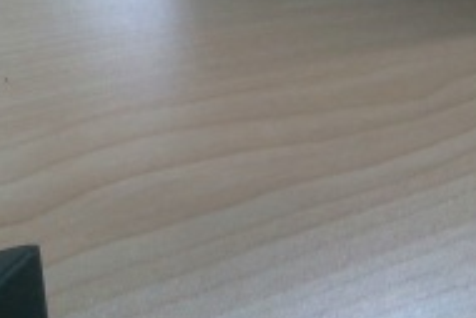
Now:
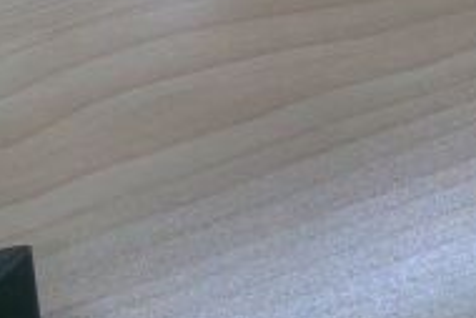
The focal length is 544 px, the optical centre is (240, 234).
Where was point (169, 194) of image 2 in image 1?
[163, 266]
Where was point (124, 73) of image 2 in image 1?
[122, 164]
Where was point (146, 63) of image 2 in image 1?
[141, 156]
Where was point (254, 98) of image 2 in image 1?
[234, 188]
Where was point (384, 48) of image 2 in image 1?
[339, 150]
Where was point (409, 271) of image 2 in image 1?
out of view
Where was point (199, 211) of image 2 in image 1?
[189, 282]
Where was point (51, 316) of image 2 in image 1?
out of view
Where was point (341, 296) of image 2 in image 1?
out of view
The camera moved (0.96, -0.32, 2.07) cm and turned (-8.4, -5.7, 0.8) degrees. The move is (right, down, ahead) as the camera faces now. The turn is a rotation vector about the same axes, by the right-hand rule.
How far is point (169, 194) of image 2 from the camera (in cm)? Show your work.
In image 1: (163, 266)
Lens distortion: small
Corrected for the turn = (163, 266) rotated by (8.4, 5.7, -0.8) degrees = (218, 187)
Shift in x = 218 - 169 = 49 px
Pixels from centre = 218 - 240 = -22 px
Depth = (focal length · move right - pixels from centre · move ahead) / shift = (544 · 0.96 - (-22) · 2.07) / 49 = (522.24 - (-45.54)) / 49 = 567.78 / 49 = 11.6 cm
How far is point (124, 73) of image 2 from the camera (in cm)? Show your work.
In image 1: (122, 164)
Lens distortion: small
Corrected for the turn = (122, 164) rotated by (8.4, 5.7, -0.8) degrees = (174, 84)
Shift in x = 174 - 124 = 50 px
Pixels from centre = 174 - 240 = -66 px
Depth = (focal length · move right - pixels from centre · move ahead) / shift = (544 · 0.96 - (-66) · 2.07) / 50 = (522.24 - (-136.62)) / 50 = 658.86 / 50 = 13.2 cm
